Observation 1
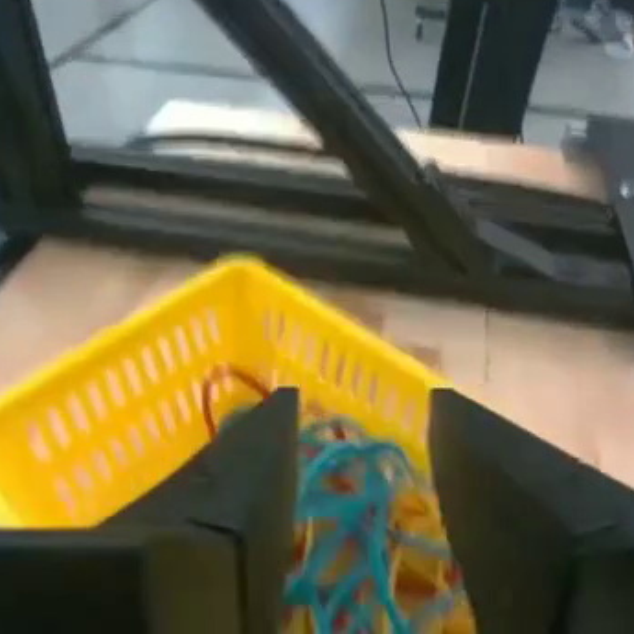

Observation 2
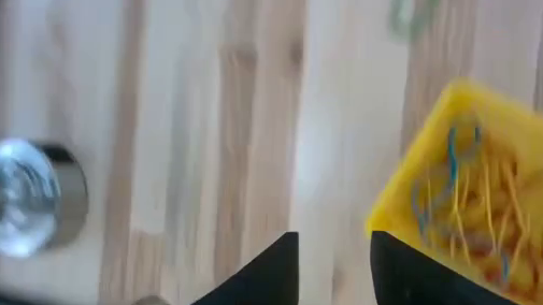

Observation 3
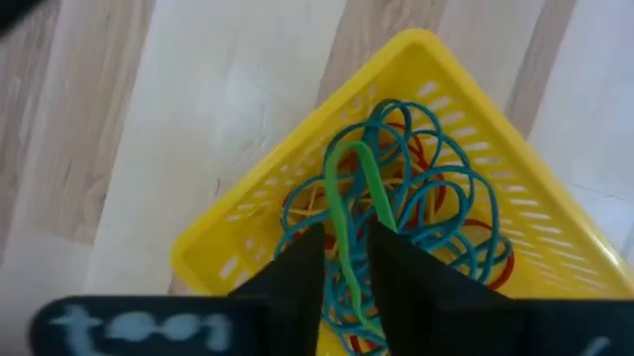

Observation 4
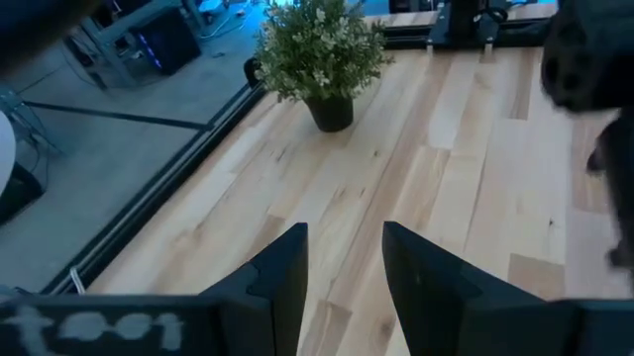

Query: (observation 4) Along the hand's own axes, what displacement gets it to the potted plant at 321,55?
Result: Move 0.9 cm to the left, 6.8 cm up and 34.2 cm forward.
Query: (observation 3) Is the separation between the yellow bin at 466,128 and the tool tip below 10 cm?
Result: Yes.
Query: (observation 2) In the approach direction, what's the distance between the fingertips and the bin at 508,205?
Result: Approx. 13.2 cm.
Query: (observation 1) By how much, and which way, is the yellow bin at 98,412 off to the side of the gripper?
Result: That's 7.9 cm to the left.
